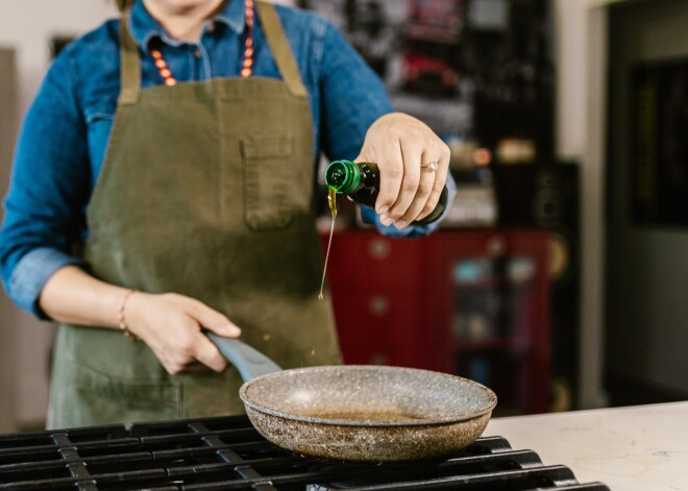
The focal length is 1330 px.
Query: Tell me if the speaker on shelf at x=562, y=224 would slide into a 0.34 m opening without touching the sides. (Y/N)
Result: Y
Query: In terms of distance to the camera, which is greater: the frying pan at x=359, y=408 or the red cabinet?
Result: the red cabinet
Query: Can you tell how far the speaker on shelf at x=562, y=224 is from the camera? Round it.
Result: approximately 4.3 m
